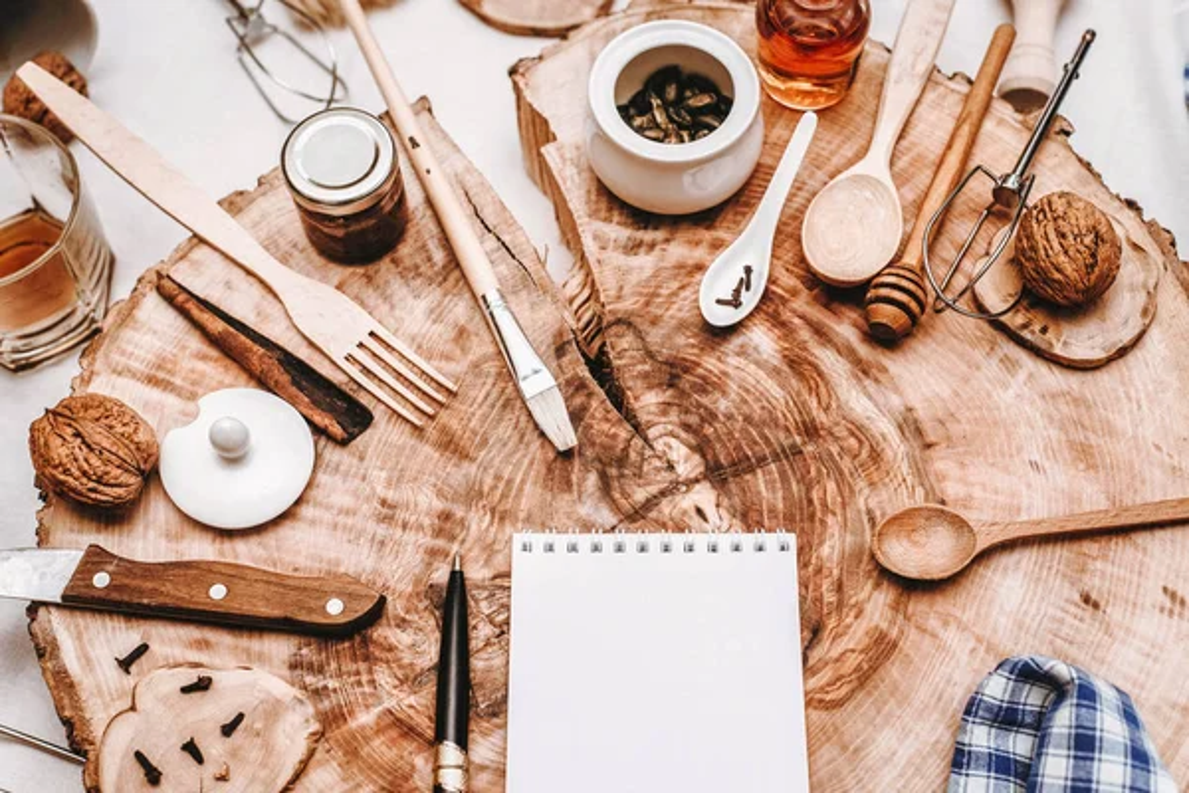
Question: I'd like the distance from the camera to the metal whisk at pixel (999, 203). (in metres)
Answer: 0.677 metres

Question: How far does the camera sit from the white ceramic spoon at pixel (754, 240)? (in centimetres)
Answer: 67.0 centimetres

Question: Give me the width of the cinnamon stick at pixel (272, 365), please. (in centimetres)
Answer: 1.6 centimetres

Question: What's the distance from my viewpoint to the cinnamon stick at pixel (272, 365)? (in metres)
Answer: 0.663 metres

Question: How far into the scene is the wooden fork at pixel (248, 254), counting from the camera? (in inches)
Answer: 26.5 inches

